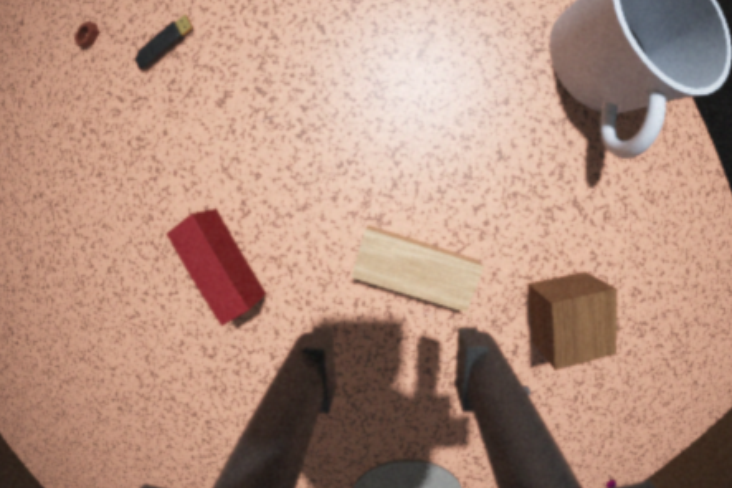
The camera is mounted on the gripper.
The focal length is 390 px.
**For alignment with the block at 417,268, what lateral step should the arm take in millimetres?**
13 mm to the right

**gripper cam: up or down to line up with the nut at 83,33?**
up

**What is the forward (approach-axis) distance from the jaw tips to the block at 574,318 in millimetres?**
roughly 72 mm

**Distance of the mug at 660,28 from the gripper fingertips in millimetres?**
roughly 265 mm

